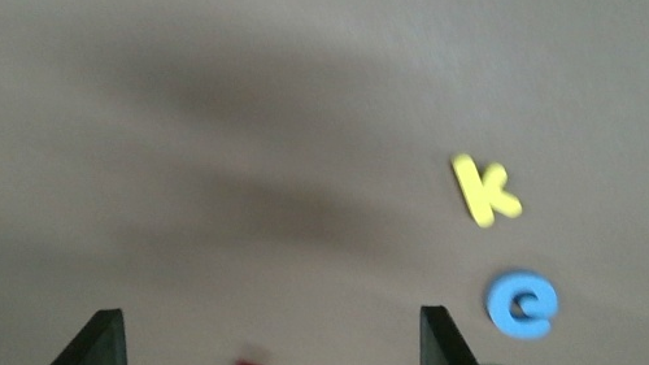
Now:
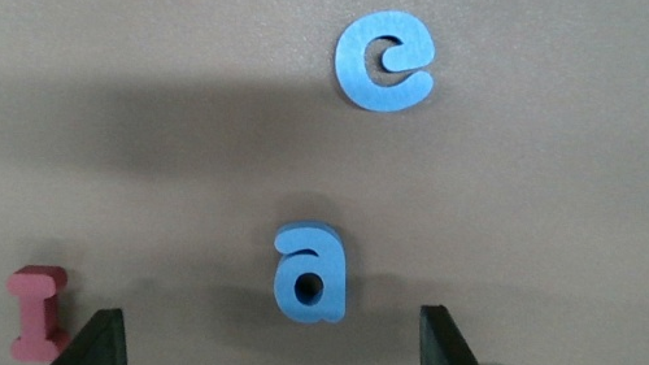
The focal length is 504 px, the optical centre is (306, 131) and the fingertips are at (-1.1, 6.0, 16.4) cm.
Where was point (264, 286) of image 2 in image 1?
out of view
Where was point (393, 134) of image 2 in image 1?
[512, 348]
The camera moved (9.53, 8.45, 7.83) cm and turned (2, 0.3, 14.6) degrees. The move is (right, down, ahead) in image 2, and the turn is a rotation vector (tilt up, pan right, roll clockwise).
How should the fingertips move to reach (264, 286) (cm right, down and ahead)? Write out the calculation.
Same point in image 1: out of view, so can't triangulate
Depth by eye ≈ 17.2 cm
Right of the camera = (x - centre x) · depth / focal length = (264 - 306) · 17.2 / 504 = -1.4 cm
Down from the camera = (y - centre y) · depth / focal length = (286 - 131) · 17.2 / 504 = 5.3 cm
From the fingertips = (right, down, depth) - fingertips = (-1.4, 5.3, 17.2) - (-1.1, 6.0, 16.4) = (-0.3, -0.7, 0.8) cm
Between the fingers? maybe
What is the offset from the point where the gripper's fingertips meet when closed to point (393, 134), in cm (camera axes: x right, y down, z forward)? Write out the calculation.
Same point in image 1: (512, 348)
Lens distortion: small
With the camera's turn undone = (512, 348) rotated by (-2, -0.3, -14.6) degrees = (563, 309)
Shift in y = 309 - 134 = 175 px
Pixels from centre = 309 - 131 = 178 px
Depth = (focal length · move down - pixels from centre · move ahead) / shift = (504 · 8.45 - 178 · 7.83) / 175 = (4258.8 - 1393.74) / 175 = 2865.06 / 175 = 16.4 cm
Right of the camera = (x - centre x) · depth / focal length = (393 - 306) · 16.4 / 504 = 2.8 cm
Down from the camera = (y - centre y) · depth / focal length = (134 - 131) · 16.4 / 504 = 0.1 cm
From the fingertips = (right, down, depth) - fingertips = (2.8, 0.1, 16.4) - (-1.1, 6.0, 16.4) = (3.9, -5.9, 0.0) cm
Between the fingers? no
